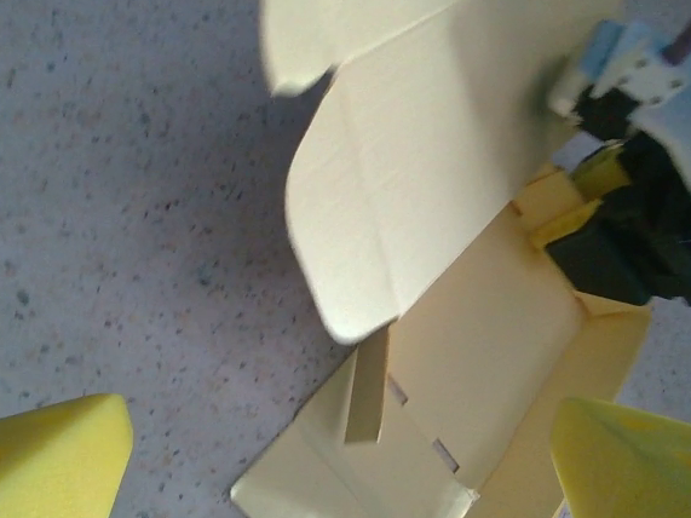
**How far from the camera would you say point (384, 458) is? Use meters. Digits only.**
0.221

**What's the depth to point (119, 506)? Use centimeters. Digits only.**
16.6

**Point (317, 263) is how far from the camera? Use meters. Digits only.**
0.141

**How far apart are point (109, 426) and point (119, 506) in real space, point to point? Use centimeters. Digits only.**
10.5

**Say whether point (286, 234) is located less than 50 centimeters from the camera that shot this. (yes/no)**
yes

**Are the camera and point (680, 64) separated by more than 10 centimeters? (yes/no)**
yes

